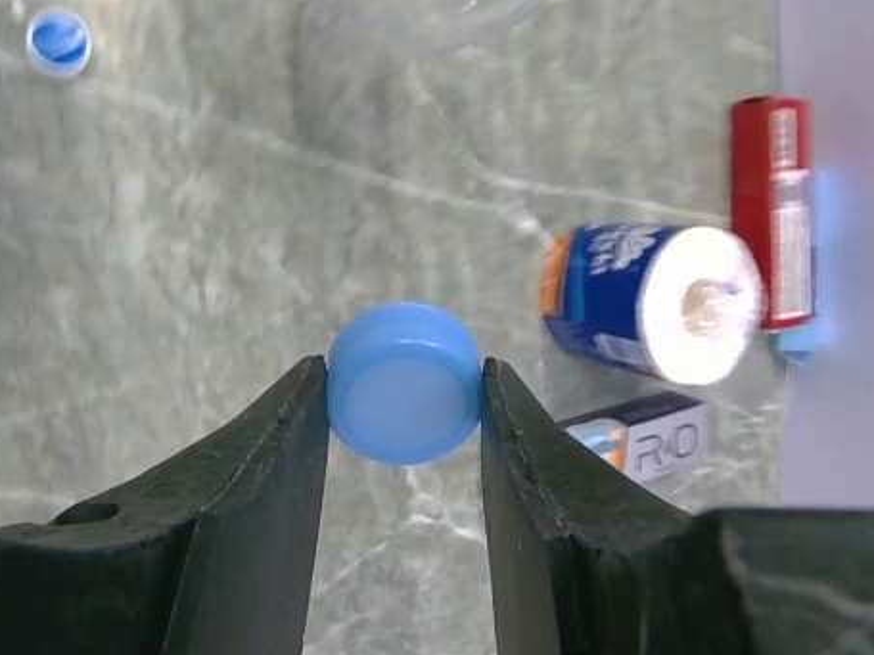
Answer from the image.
### Which side, right or left, should the arm veer to avoid clipping the toothpaste box @ (648, 437)?
Left

### Relative to the blue bottle cap @ (56, 41), is steering to the left a move away from or toward it?
Toward

